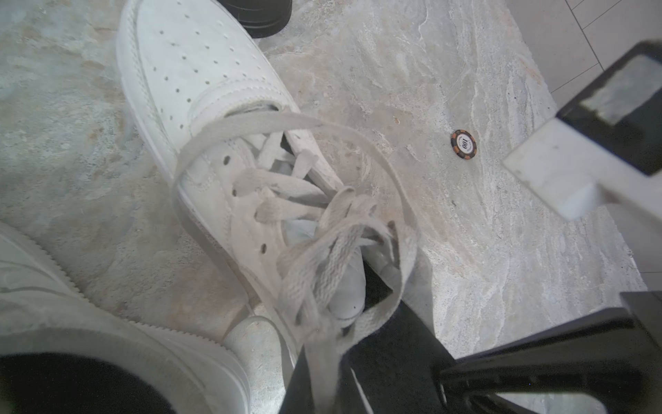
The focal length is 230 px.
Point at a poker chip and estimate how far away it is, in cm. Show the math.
Location: (464, 144)
Endpoints: (454, 131), (472, 157)
Apparent size = sqrt((472 - 454)**2 + (157 - 131)**2) = 32 px
Real size ~ 4.1 cm
Depth = focal length * real size / apparent size = 230 * 4.1 / 32 = 29.5 cm
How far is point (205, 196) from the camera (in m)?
0.109
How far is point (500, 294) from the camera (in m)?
0.272
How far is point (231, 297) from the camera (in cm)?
18.7
